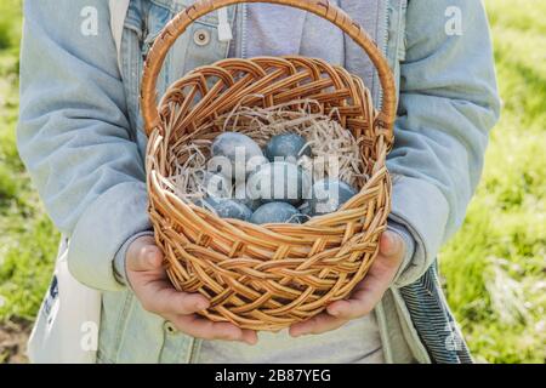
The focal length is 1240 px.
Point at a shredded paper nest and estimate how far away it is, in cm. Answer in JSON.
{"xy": [261, 131], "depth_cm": 110.6}
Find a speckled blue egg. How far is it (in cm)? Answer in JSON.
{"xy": [279, 183], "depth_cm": 102.1}
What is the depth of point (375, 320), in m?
1.153
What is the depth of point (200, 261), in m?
0.935
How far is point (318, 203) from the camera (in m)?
1.003
